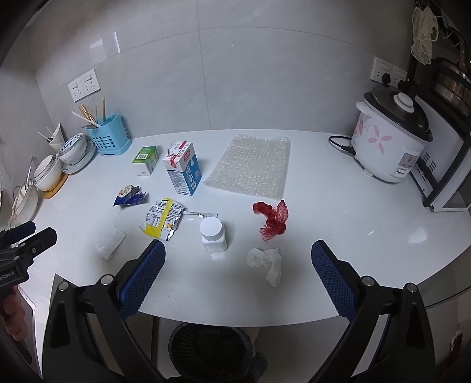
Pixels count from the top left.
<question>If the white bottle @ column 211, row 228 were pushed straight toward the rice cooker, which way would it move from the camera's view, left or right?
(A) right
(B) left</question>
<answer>A</answer>
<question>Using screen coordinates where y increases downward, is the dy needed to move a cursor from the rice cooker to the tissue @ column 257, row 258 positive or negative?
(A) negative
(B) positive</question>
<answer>B</answer>
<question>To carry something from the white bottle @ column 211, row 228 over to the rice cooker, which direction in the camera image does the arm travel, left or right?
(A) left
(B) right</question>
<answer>B</answer>
